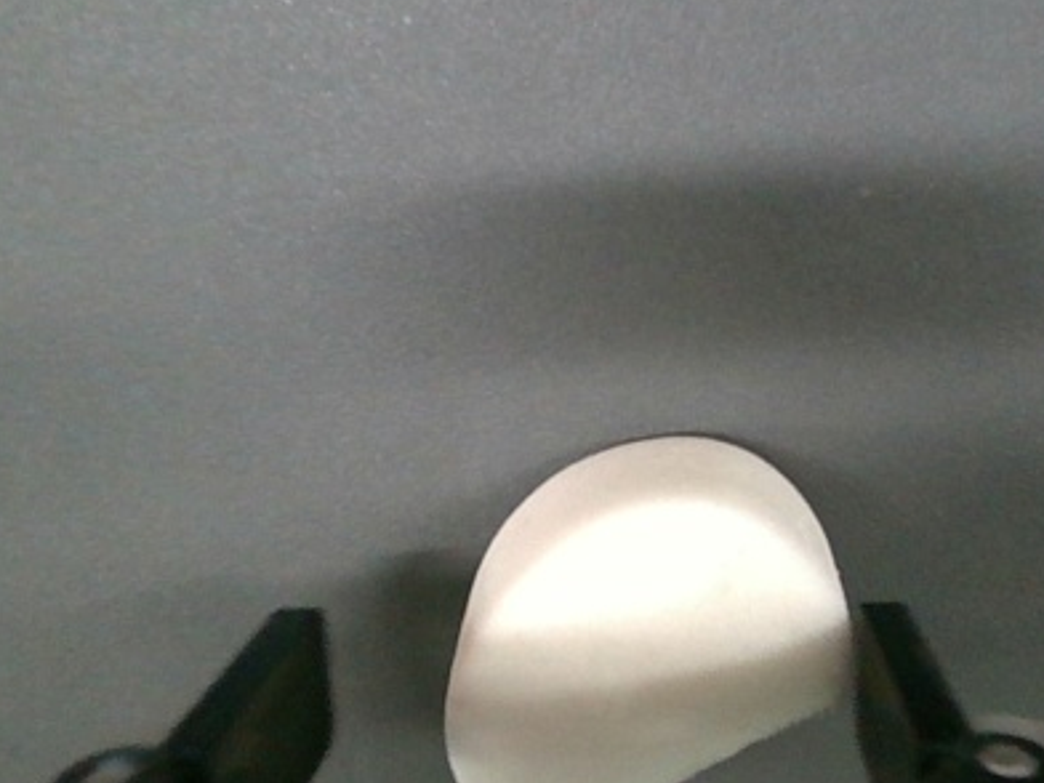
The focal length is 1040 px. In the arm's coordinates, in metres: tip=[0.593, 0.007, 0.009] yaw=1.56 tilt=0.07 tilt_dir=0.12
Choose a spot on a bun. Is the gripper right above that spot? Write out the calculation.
Bun: pixel (640, 632)
Spot straight below the gripper: (596, 684)
Error right in the picture ≈ 0.008 m
Error up in the picture ≈ 0.020 m
Picture right, in the arm's axes = (cos(yaw), sin(yaw)) = (cos(1.56), sin(1.56)) = (0.011, 1.000)
Picture up, in the arm's axes = (-sin(yaw), cos(yaw)) = (-1.000, 0.011)
Move = error right × picture right + error up × picture up = 0.008 × (0.011, 1.000) + 0.020 × (-1.000, 0.011) = (-0.020, 0.008) m
Target = tip + move = (0.593, 0.007) + (-0.020, 0.008) = (0.573, 0.015) m
Length of the move = √((-0.020)² + 0.008²) = 0.022 m
Lined up (within 0.02 m)? 0.022 ≥ 0.02, so no
